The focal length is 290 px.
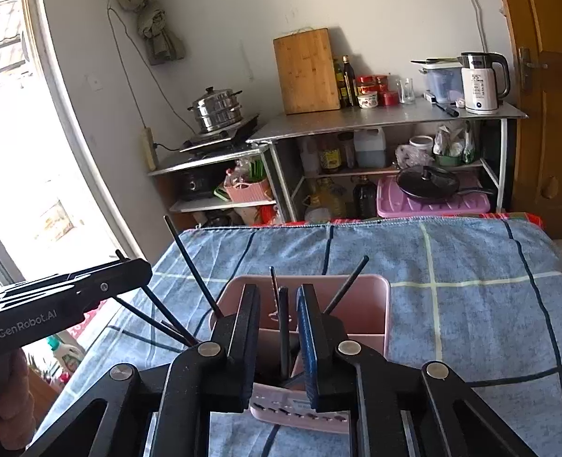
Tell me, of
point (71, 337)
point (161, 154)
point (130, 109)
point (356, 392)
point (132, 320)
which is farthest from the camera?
point (161, 154)

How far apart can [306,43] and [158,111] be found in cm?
92.5

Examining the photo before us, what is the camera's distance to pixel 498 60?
695 millimetres

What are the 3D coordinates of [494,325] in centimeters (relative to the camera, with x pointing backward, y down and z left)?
(-26.7, 12.2, -26.3)

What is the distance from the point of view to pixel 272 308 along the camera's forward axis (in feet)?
0.90

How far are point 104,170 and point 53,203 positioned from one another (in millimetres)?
2944

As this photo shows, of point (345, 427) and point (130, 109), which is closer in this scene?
point (345, 427)

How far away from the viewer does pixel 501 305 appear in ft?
0.93

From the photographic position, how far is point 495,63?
0.71m

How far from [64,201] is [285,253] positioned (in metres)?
3.99

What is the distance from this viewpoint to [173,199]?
5.351ft

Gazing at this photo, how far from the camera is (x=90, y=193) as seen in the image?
4.018 ft

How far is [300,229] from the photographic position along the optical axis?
1.850 ft

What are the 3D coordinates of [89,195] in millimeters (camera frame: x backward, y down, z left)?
(-1239, -164, 982)

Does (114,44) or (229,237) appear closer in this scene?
(229,237)

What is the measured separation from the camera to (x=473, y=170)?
3.994ft

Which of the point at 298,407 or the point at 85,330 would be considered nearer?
the point at 298,407

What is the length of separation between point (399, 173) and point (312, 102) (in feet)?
1.89

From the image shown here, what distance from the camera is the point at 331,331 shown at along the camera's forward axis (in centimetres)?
9.2

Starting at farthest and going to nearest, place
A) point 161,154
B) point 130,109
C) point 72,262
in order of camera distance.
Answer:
1. point 72,262
2. point 161,154
3. point 130,109

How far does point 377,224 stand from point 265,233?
21.9cm

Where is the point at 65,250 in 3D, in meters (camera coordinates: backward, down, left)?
(-2.775, 0.283, 2.613)

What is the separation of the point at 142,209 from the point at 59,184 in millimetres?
2459
